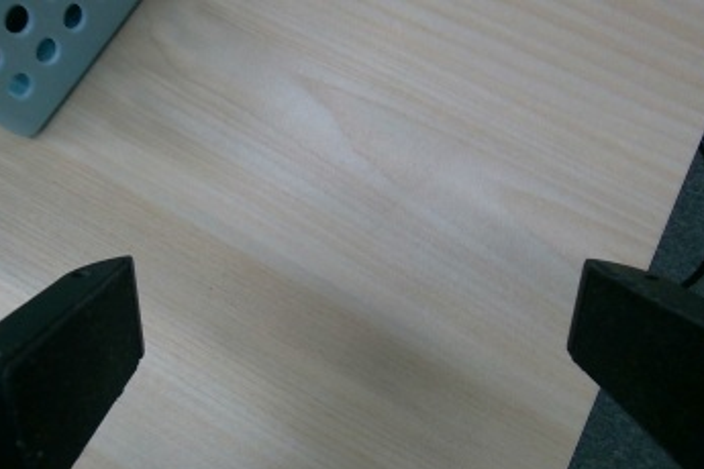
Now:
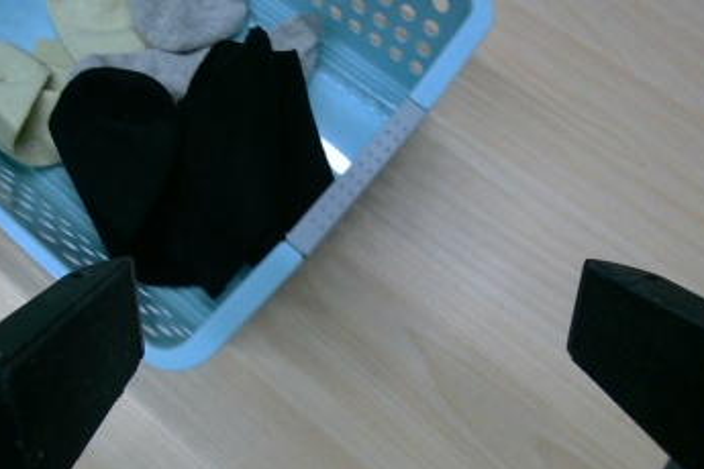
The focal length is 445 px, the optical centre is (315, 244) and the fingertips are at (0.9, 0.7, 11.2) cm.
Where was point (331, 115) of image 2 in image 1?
out of view
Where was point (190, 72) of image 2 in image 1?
out of view
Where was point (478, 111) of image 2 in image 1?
out of view
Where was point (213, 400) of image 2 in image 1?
[33, 213]
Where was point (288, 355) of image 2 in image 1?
[137, 138]
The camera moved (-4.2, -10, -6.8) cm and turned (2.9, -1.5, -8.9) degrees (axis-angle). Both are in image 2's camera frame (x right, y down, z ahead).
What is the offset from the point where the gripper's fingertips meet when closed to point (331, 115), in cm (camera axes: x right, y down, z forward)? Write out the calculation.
Same point in image 1: out of view, so can't triangulate
Estimated depth ≈ 27.0 cm
Right of the camera = (x − centre x) × depth ÷ focal length = (331 − 315) × 27.0 ÷ 445 = 1.0 cm
Down from the camera = (y − centre y) × depth ÷ focal length = (115 − 244) × 27.0 ÷ 445 = -7.8 cm
From the fingertips = (right, down, depth) − fingertips = (1.0, -7.8, 27.0) − (0.9, 0.7, 11.2) = (0.1, -8.5, 15.8) cm
Between the fingers? no
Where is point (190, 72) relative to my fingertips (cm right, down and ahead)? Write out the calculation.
Same point in image 1: out of view, so can't triangulate
Estimated depth ≈ 25.7 cm
Right of the camera = (x − centre x) × depth ÷ focal length = (190 − 315) × 25.7 ÷ 445 = -7.2 cm
Down from the camera = (y − centre y) × depth ÷ focal length = (72 − 244) × 25.7 ÷ 445 = -9.9 cm
From the fingertips = (right, down, depth) − fingertips = (-7.2, -9.9, 25.7) − (0.9, 0.7, 11.2) = (-8.1, -10.6, 14.5) cm
Between the fingers? no
